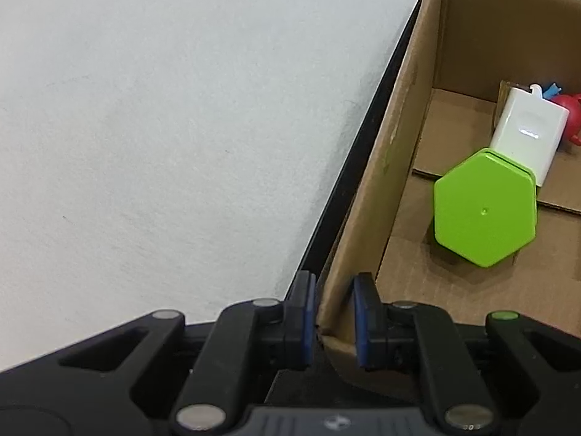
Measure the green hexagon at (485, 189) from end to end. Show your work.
Physical span ≈ 5.1 cm
Endpoints: (485, 148), (485, 266)
Apparent span = 266 - 148 = 118 px
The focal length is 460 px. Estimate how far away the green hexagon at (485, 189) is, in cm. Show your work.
Depth = focal length · physical span / apparent span = 460 · 5.1 / 118 = 19.9 cm
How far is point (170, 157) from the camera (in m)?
0.284
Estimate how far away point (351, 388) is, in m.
0.204
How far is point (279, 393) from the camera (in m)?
0.206
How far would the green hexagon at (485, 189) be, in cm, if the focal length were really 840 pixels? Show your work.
Depth = focal length · physical span / apparent span = 840 · 5.1 / 118 = 36.3 cm
